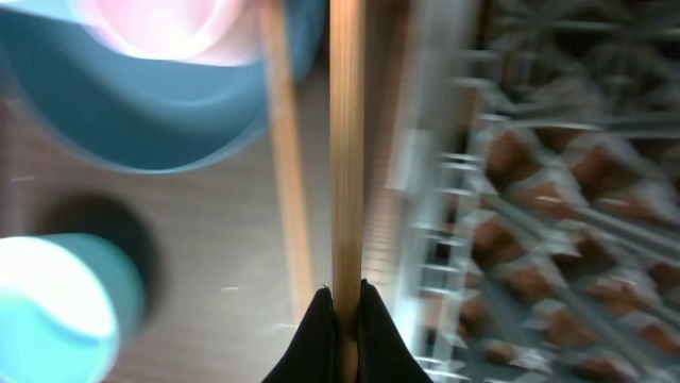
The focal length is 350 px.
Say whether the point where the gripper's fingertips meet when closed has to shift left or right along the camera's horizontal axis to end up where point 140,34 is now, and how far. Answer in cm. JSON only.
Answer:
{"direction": "left", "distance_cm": 8.6}

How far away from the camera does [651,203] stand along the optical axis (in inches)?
8.11

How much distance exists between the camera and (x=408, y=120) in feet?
0.73

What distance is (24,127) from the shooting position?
262mm

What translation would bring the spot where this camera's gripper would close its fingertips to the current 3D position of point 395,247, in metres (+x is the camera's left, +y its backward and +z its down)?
(-0.040, -0.140, 0.004)

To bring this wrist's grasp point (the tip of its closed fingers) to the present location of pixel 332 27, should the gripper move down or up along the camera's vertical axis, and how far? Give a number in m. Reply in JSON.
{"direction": "up", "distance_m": 0.070}

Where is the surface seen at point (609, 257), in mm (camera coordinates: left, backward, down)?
(-173, -216, 43)

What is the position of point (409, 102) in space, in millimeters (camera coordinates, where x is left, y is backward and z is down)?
(-47, -222, -56)

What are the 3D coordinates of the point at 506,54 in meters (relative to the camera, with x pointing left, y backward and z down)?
(-0.100, -0.202, -0.080)

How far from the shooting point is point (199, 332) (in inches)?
10.72

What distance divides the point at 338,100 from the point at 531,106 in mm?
175

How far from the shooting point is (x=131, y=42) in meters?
0.15

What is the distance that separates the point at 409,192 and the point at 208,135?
0.454 feet

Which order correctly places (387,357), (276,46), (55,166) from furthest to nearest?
1. (55,166)
2. (276,46)
3. (387,357)

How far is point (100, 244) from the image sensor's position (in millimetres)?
256

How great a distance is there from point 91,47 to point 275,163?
0.15 metres

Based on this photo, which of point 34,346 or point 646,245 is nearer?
point 646,245

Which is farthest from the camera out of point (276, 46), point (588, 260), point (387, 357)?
point (588, 260)

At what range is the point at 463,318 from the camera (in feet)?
0.77

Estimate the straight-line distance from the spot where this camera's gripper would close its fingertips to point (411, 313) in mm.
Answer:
163

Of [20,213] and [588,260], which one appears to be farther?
[20,213]

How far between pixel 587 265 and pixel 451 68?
154 millimetres

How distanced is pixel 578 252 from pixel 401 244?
0.377 feet

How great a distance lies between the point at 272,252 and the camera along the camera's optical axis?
253 millimetres

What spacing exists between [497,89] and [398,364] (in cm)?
19.1

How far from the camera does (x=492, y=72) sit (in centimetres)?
20.4
